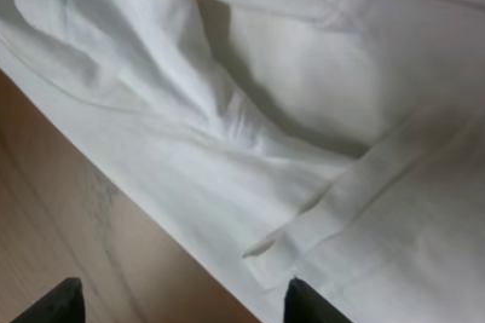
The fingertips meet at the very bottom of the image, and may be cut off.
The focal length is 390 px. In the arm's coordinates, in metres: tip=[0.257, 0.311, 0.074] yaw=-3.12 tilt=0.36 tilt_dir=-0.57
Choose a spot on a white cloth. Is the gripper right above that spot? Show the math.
White cloth: at (364, 107)
Going straight down, the gripper lands at: (240, 207)
Error right in the picture: about 0.045 m
Error up in the picture: about 0.044 m
Picture right, in the arm's axes = (cos(yaw), sin(yaw)) = (cos(-3.12), sin(-3.12)) = (-1.000, -0.022)
Picture up, in the arm's axes = (-sin(yaw), cos(yaw)) = (0.022, -1.000)
Move = error right * picture right + error up * picture up = 0.045 * (-1.000, -0.022) + 0.044 * (0.022, -1.000) = (-0.044, -0.045) m
New position = tip + move = (0.257, 0.311) + (-0.044, -0.045) = (0.213, 0.266) m
Distance to move = sqrt((-0.044)^2 + (-0.045)^2) = 0.063 m
Lined up (within 0.02 m)? 0.063 >= 0.02, so no
